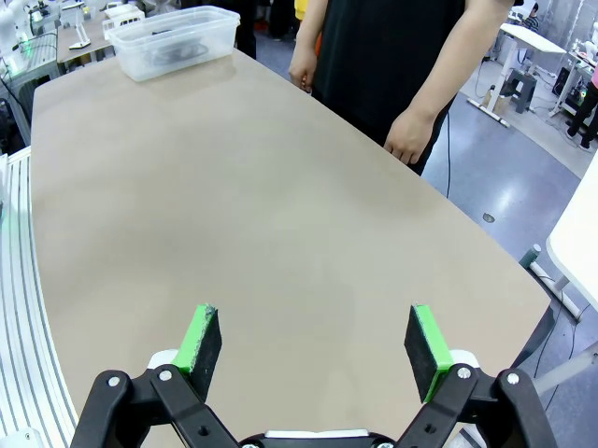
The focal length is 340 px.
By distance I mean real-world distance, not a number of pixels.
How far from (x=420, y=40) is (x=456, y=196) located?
1.54 metres

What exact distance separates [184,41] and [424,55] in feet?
1.82

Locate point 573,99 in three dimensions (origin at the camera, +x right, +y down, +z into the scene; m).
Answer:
(3.584, -1.738, 3.097)

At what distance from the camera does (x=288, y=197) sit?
0.49 m

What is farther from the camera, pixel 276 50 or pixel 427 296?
pixel 276 50

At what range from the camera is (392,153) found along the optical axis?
62.8 centimetres

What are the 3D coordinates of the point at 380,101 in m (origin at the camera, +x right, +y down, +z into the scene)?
(0.179, -0.289, 0.693)

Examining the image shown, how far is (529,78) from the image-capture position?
274.7 centimetres

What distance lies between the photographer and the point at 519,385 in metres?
0.08

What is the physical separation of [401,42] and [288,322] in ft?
1.88

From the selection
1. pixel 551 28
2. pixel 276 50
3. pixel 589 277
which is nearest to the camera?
pixel 589 277

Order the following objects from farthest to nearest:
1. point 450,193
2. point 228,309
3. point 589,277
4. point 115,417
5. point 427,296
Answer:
point 450,193, point 589,277, point 427,296, point 228,309, point 115,417

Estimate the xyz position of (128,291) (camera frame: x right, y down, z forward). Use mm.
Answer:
(-208, 73, 367)

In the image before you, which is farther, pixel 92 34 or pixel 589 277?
pixel 92 34

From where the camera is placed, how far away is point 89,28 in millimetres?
1412

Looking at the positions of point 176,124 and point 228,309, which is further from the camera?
point 176,124

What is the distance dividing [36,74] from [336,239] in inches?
70.73

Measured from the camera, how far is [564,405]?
1.05 metres

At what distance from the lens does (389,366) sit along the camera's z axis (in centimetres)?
33.9

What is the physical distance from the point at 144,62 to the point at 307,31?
0.40 metres

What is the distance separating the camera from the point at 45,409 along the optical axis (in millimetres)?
363

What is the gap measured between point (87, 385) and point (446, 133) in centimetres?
268.6

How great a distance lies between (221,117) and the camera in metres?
0.62
